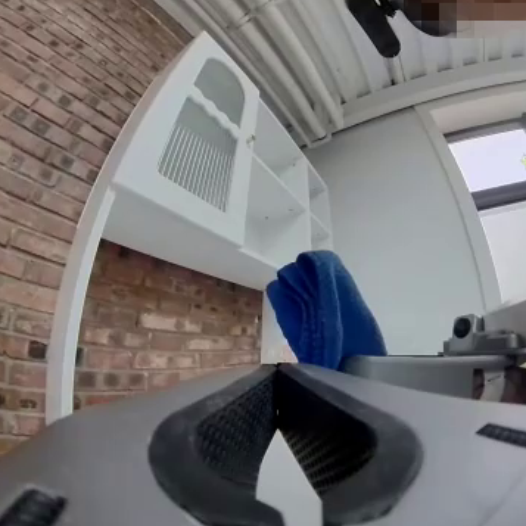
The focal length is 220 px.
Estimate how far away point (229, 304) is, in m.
0.87
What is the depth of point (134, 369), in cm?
51.1
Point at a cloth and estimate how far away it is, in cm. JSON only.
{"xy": [327, 324], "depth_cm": 11.3}
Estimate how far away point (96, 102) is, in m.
0.52
